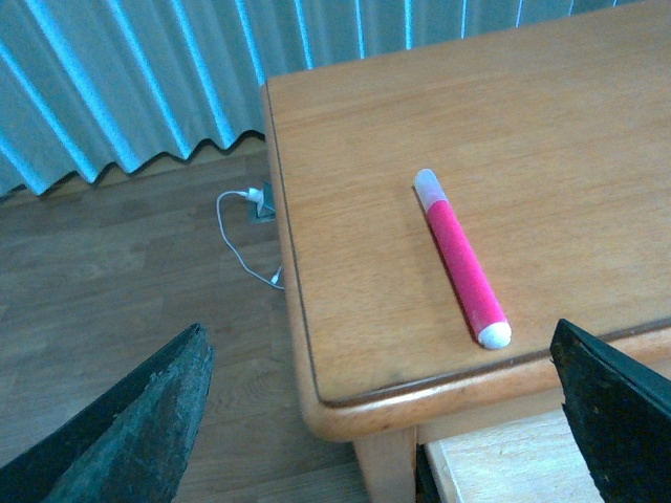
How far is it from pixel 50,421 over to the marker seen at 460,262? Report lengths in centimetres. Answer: Approximately 88.3 centimetres
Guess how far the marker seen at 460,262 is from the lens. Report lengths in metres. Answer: Approximately 0.220 metres
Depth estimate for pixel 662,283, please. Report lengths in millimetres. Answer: Approximately 208 millimetres
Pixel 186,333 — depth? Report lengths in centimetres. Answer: Approximately 9.1 centimetres
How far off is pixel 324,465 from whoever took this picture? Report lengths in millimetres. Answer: Approximately 672 millimetres
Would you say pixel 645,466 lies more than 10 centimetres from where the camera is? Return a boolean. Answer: False
